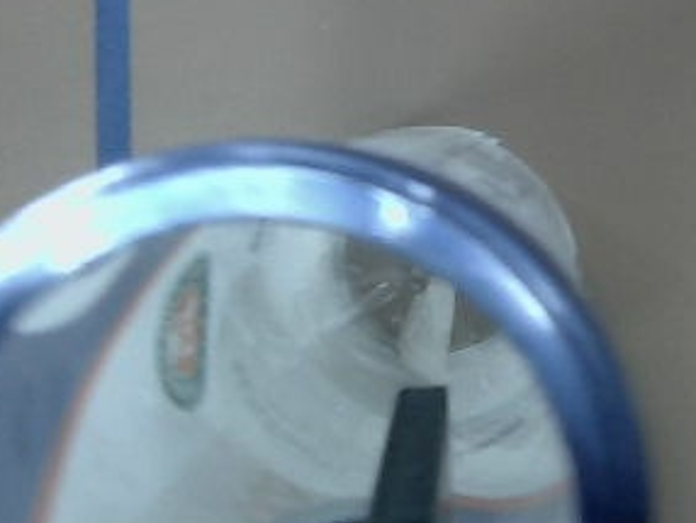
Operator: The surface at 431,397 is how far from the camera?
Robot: 15.6 centimetres
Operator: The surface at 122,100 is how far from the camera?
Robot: 33.0 centimetres
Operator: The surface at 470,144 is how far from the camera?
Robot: 31.3 centimetres
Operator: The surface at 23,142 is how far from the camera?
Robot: 33.6 centimetres
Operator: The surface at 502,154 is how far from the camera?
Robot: 31.4 centimetres
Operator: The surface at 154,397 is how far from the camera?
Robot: 18.6 centimetres
